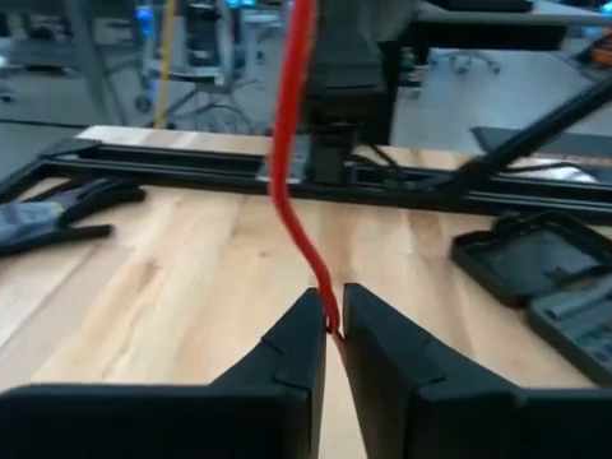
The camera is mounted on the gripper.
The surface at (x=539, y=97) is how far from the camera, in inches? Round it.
138in

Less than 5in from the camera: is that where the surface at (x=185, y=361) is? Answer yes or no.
no

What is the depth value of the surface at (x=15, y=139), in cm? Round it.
262cm

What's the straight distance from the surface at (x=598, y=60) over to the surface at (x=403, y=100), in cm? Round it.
244cm

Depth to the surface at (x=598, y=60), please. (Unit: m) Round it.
4.21m

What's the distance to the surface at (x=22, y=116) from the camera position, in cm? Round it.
294cm

